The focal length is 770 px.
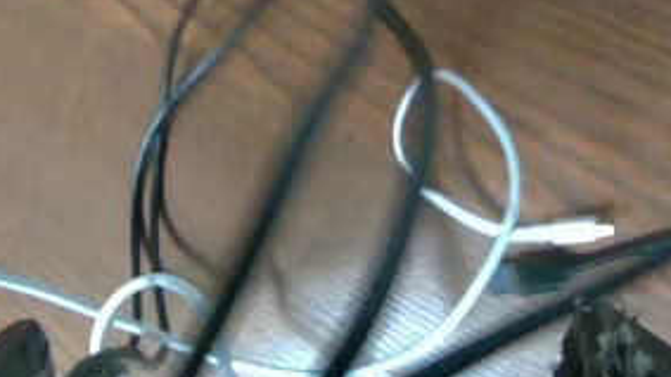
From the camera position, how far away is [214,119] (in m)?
0.383

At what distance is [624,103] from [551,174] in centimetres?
4.0

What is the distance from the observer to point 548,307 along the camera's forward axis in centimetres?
32.1

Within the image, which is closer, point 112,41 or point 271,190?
point 271,190

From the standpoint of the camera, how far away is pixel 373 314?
0.348m

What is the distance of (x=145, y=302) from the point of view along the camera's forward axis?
0.394 metres

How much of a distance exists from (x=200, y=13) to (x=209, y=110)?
0.169ft

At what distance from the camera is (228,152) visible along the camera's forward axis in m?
0.379

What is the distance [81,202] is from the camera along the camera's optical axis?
41.1 centimetres

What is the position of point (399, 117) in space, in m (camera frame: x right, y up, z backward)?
(0.028, 0.032, -0.346)

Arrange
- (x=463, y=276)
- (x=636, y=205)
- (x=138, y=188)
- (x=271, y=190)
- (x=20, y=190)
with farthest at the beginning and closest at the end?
(x=20, y=190), (x=138, y=188), (x=271, y=190), (x=463, y=276), (x=636, y=205)

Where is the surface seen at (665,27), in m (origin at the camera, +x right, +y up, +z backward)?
(0.130, 0.064, -0.308)

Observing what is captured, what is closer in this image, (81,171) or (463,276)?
(463,276)

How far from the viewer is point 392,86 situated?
0.349 m

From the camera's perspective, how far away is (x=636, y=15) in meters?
0.312

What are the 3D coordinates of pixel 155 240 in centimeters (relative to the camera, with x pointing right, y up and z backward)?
(-9.2, -2.6, -39.3)

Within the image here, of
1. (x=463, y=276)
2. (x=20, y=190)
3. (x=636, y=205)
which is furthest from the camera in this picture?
(x=20, y=190)

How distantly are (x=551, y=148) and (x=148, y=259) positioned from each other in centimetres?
20.5

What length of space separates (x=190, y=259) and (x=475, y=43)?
17.2 centimetres

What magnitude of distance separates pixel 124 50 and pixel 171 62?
3.3cm

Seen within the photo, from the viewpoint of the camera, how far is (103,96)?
1.342 feet

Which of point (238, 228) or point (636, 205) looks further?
point (238, 228)

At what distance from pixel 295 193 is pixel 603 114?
140 mm
